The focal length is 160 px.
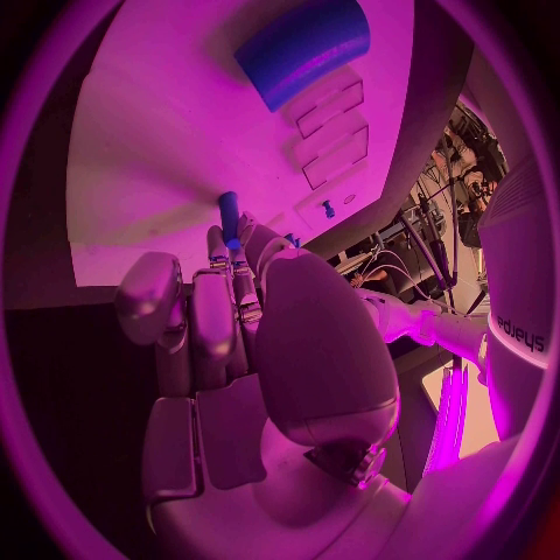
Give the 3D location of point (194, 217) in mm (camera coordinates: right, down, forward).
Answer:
(-86, -52, 149)

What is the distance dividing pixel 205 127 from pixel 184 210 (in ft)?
0.24

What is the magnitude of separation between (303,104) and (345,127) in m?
0.04

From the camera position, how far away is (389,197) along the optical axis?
1.055ft

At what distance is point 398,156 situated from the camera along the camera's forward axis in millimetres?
178

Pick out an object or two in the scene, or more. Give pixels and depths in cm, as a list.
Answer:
- small blue peg (228, 217): 12.4 cm

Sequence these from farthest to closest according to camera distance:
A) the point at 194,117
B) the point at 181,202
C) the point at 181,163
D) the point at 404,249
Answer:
the point at 404,249 > the point at 181,202 > the point at 181,163 > the point at 194,117

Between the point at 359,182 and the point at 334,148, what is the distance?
0.406 feet

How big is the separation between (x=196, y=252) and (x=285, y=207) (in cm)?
13.4

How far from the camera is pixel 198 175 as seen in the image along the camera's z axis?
0.360 ft

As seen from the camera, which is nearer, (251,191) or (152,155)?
(152,155)

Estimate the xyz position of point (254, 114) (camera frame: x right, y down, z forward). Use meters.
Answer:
(-0.014, -0.091, 0.085)

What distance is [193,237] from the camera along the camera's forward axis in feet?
0.57

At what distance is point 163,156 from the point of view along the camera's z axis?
0.08m

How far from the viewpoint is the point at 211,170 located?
0.367 ft

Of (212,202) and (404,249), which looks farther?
(404,249)

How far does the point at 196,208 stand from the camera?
13.9 cm

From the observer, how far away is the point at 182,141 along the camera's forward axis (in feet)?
0.26
